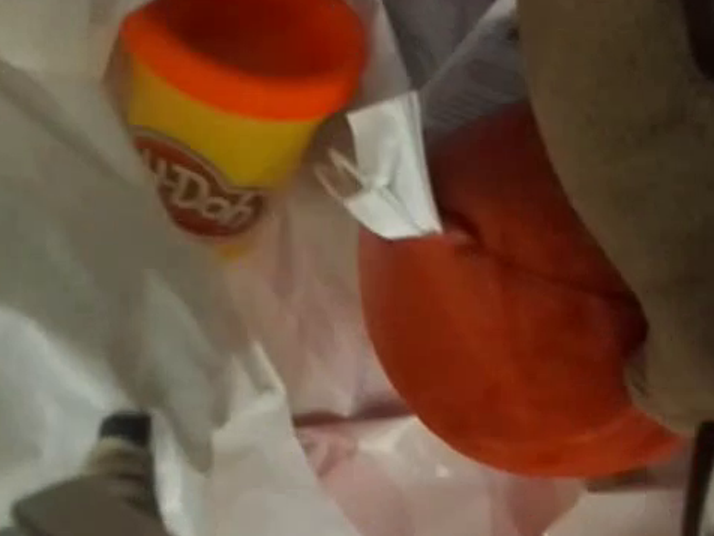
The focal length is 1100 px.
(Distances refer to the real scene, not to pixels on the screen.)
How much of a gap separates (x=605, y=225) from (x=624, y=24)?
3.4 centimetres

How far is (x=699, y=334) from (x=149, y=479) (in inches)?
3.95

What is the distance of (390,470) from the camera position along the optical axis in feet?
0.997

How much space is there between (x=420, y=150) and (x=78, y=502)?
0.385 feet

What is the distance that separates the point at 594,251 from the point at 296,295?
0.302 ft

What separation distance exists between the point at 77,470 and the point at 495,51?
0.122 m

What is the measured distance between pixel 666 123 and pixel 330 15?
75mm

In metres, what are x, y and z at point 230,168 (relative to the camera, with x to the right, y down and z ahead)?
(-0.027, -0.021, 0.231)

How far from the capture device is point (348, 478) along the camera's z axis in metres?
0.306

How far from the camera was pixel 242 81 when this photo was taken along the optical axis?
21.2 cm

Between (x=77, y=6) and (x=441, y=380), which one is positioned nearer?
(x=77, y=6)

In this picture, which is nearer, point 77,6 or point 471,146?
point 77,6

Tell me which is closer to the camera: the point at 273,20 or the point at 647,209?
the point at 647,209

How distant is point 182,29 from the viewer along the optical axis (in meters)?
0.212

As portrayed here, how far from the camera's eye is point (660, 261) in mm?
191

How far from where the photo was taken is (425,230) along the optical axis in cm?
22.2

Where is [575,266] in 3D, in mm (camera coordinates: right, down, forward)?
(41, 0, 216)

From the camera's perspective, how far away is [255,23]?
0.223 metres

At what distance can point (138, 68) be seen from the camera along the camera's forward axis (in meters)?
0.213

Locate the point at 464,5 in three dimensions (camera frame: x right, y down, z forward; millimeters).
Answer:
(21, -54, 233)

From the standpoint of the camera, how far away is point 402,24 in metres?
0.238
